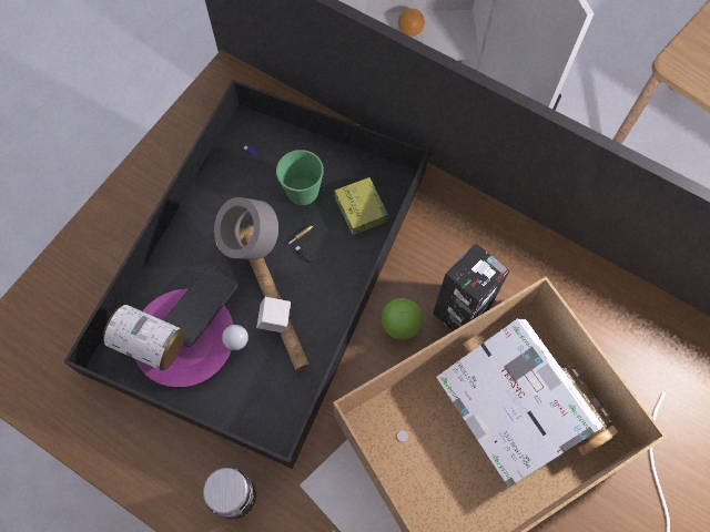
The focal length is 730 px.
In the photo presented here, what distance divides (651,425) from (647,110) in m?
1.392

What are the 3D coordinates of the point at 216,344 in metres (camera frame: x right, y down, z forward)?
(-0.237, 0.134, 1.254)

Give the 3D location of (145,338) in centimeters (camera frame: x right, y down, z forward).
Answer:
(-33.3, 11.6, 116.3)

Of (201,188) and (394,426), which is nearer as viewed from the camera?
(394,426)

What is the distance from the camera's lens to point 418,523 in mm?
1150

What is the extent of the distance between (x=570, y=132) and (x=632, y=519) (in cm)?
61.5

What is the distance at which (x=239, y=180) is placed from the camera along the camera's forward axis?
138.6 cm

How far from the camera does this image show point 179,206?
1.362m

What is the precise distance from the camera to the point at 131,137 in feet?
7.123

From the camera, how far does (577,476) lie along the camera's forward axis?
1.178m

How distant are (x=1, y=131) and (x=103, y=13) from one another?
19.98 inches

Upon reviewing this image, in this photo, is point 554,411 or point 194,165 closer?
point 554,411

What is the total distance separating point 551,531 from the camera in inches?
45.23

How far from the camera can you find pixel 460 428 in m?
1.207

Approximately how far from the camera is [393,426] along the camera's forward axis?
47.57 inches

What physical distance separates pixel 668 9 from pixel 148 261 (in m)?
1.921

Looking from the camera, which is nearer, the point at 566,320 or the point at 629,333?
the point at 566,320
